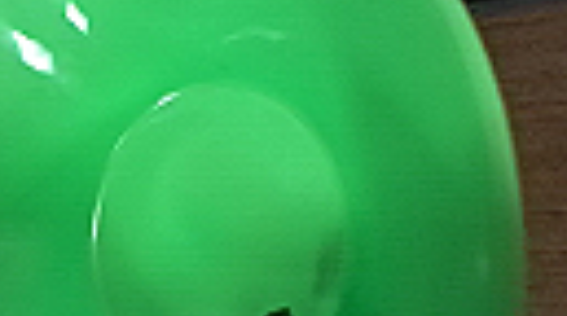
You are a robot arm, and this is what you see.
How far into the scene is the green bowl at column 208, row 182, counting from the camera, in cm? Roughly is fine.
19 cm or so.
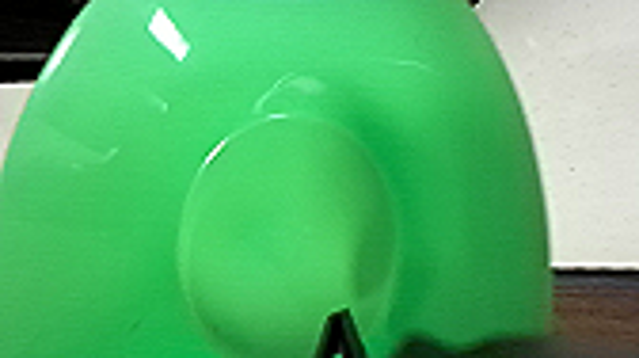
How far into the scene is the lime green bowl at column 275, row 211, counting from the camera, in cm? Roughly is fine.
17 cm or so.
